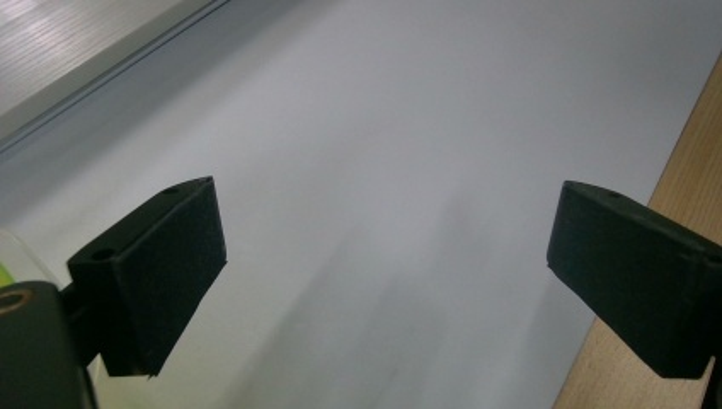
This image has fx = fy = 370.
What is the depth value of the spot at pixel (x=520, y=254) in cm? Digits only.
14
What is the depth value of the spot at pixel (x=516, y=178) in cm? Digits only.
16
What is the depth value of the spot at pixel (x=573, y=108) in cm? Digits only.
18
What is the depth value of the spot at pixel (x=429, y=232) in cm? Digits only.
15
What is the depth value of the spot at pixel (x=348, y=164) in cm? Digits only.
17
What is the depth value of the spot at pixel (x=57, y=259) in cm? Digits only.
15
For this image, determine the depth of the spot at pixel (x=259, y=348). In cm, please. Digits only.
13
